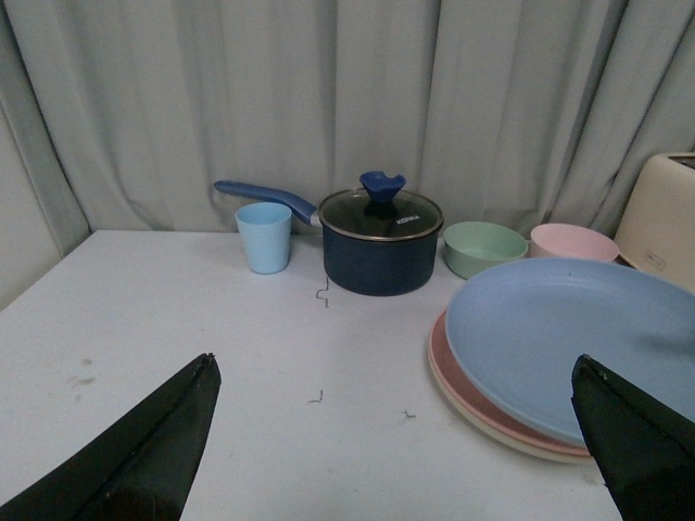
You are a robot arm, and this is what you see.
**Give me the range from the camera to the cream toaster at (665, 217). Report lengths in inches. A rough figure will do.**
23 inches

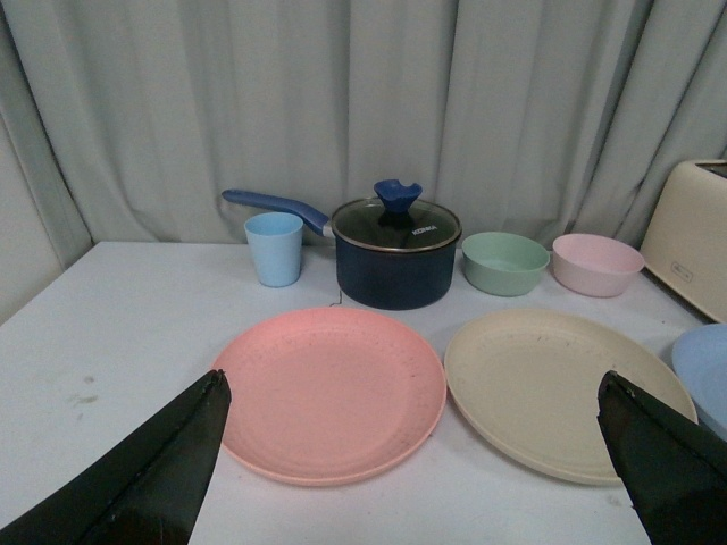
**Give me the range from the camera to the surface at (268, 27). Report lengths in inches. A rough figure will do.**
21 inches

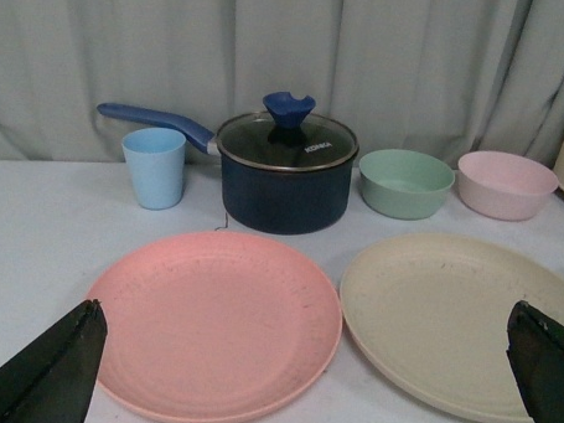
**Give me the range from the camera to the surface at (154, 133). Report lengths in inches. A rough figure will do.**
24 inches

